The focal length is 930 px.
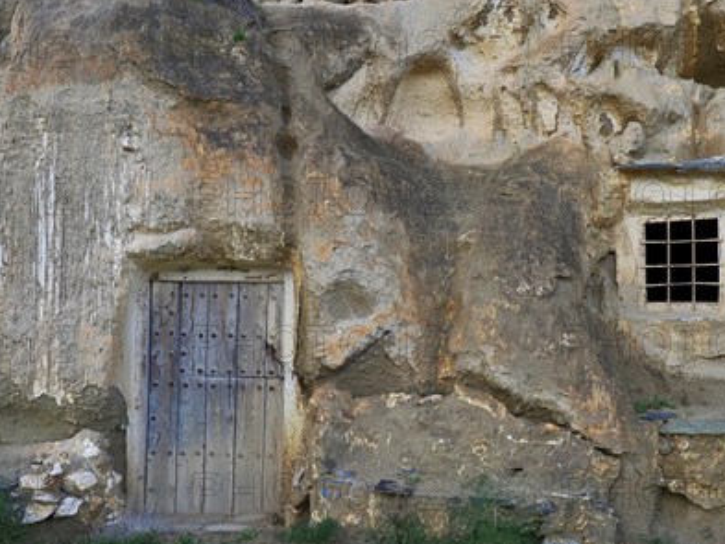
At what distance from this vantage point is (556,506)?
699cm

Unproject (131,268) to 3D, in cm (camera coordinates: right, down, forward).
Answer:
(-198, -3, 805)

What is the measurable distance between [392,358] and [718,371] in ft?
10.1

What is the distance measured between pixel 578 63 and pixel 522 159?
1110mm

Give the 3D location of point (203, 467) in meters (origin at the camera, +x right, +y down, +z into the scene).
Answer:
(-1.43, 1.76, 8.48)

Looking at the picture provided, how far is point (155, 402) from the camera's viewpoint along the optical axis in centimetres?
844

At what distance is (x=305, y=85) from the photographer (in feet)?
28.8

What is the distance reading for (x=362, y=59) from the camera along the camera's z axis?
938 centimetres

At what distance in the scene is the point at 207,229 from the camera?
8.06 m

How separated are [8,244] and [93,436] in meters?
1.77

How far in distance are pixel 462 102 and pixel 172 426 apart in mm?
4238

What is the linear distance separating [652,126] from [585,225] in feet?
4.16

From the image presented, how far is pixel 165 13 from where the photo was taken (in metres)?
8.33

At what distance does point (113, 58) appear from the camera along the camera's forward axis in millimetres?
8087

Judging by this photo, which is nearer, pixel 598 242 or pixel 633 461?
pixel 633 461

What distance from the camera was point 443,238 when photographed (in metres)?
8.27

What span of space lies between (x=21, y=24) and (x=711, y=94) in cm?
671

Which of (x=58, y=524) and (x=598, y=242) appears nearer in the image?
(x=58, y=524)

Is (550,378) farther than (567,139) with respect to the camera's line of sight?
No

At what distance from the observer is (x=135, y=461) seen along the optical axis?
8320 mm

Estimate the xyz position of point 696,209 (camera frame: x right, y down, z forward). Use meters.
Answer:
(3.23, -0.61, 8.98)
